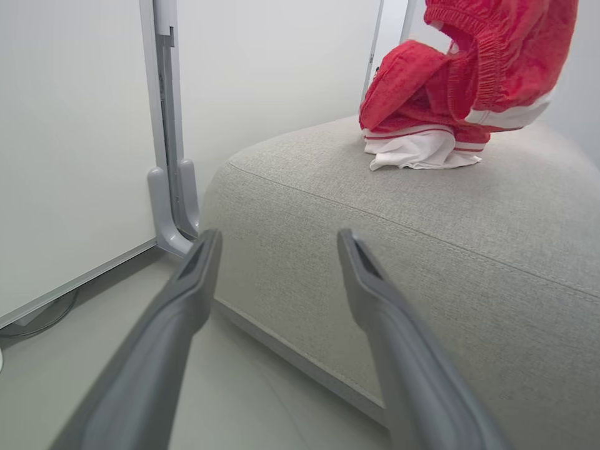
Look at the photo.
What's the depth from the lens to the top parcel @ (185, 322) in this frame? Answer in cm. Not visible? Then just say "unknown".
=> unknown
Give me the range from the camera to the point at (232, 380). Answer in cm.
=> Approx. 49 cm
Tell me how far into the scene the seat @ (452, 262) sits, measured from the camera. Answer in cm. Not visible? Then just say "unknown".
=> Approx. 28 cm
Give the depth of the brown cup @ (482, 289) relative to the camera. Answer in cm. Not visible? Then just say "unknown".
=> unknown
